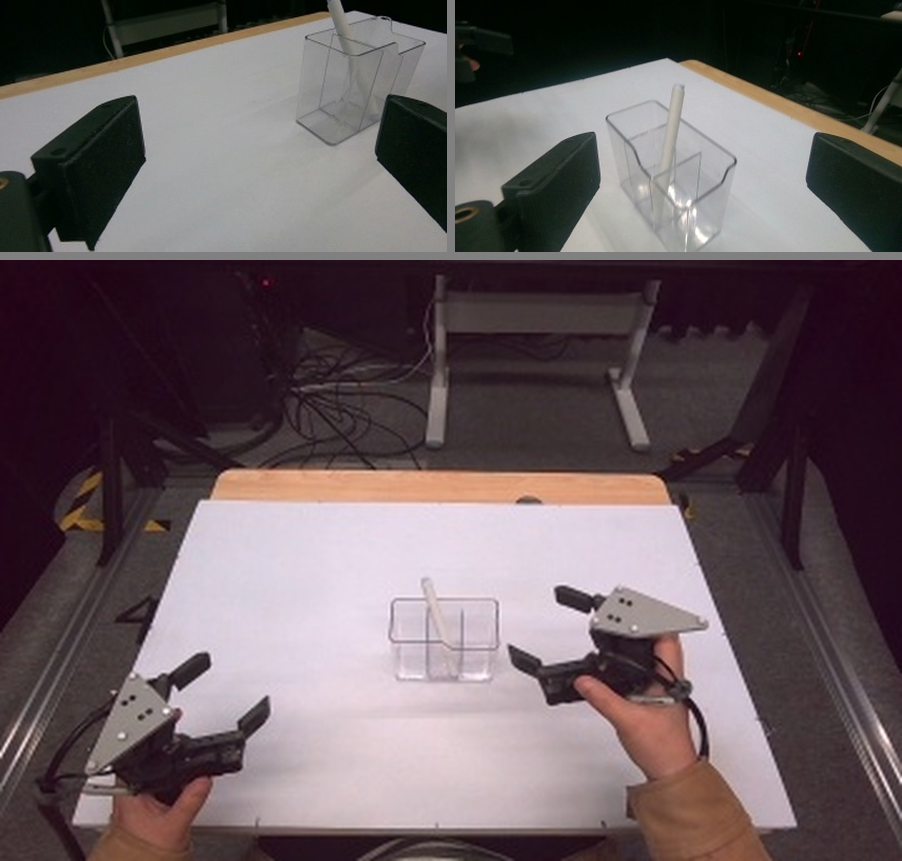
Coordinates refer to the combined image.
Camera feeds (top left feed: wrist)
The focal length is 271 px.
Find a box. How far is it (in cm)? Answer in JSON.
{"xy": [357, 87], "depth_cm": 25.5}
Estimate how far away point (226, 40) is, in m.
0.602
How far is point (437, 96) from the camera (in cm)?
36.7
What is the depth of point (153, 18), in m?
1.732
